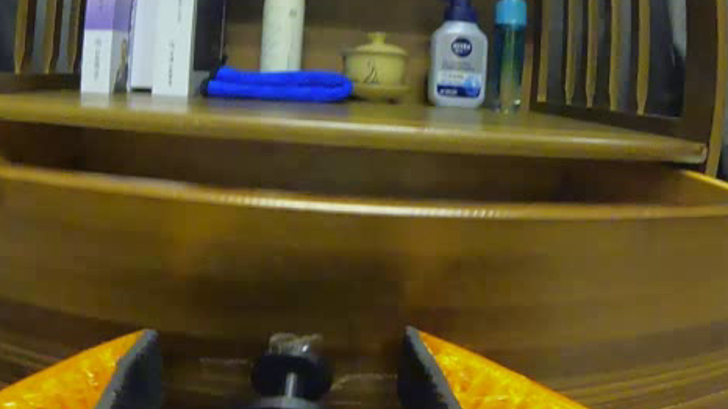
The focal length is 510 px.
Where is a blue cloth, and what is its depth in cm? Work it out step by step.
Pixel: (233, 85)
Edge pixels: (208, 82), (352, 87)
Span in the image = √((352 - 208)² + (87 - 82)²) = 144 px
True span ≈ 13.3 cm
Distance from the camera = focal length · true span / span in the image = 510 · 13.3 / 144 = 47.1 cm
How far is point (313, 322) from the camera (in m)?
0.15
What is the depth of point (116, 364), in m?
0.12
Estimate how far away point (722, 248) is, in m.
0.14
